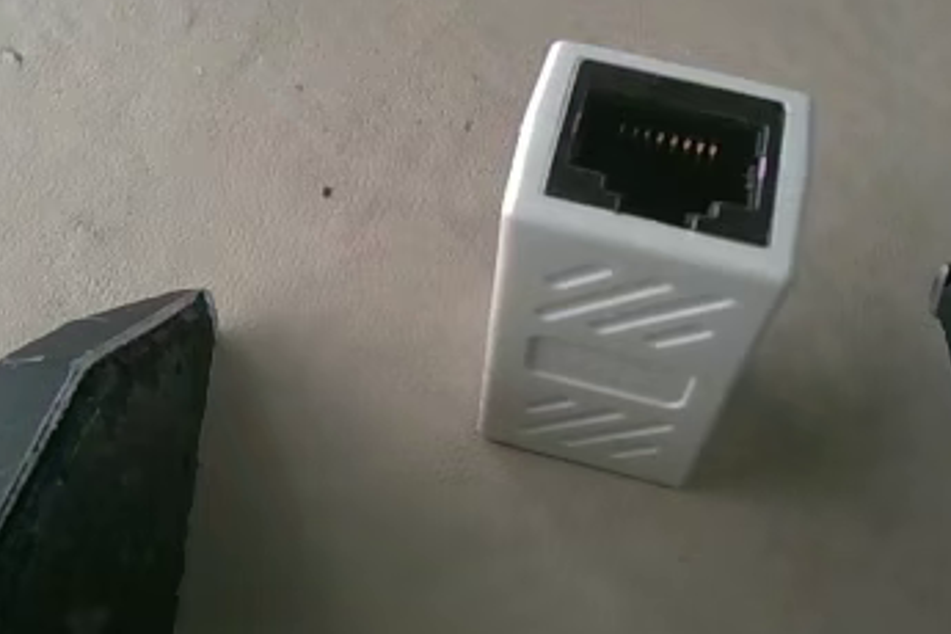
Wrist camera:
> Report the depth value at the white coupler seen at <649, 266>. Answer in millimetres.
~77 mm
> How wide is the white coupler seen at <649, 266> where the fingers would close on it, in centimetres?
~2.0 cm
